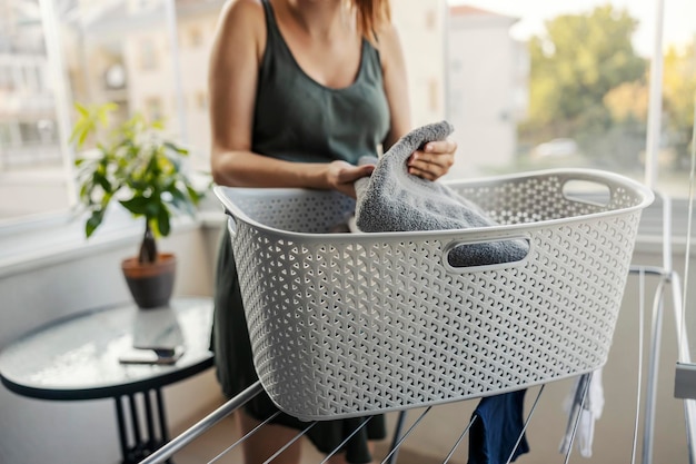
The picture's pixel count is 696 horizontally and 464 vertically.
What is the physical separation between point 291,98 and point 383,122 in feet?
0.59

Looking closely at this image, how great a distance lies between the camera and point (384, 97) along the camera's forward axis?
3.55ft

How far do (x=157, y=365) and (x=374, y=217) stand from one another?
2.50ft

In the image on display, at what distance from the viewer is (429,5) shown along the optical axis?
5.54ft

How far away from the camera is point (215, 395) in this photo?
6.89 ft

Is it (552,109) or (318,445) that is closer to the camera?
(318,445)

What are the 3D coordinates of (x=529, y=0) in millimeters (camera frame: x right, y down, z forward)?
(481, -612, 1580)

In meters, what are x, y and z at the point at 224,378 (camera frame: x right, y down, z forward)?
(-0.22, 0.26, 1.04)

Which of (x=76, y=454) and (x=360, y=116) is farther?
(x=76, y=454)

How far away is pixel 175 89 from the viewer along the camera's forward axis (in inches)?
83.0

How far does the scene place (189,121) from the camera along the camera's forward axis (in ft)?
7.09

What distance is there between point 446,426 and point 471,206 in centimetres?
117

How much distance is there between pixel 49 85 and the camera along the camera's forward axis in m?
1.73

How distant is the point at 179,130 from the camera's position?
2.14 metres

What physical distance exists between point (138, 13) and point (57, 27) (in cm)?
32

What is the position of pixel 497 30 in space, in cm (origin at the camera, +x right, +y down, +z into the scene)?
(41, -55, 165)

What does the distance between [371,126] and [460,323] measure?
21.4 inches

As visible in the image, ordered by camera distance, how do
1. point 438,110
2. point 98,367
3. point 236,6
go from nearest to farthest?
1. point 236,6
2. point 98,367
3. point 438,110

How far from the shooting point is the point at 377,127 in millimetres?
1066

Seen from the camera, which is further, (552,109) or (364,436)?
(552,109)

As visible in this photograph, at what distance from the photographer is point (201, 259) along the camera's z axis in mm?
2059

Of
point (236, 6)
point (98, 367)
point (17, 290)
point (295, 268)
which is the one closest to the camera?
point (295, 268)

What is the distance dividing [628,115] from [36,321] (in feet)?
5.25
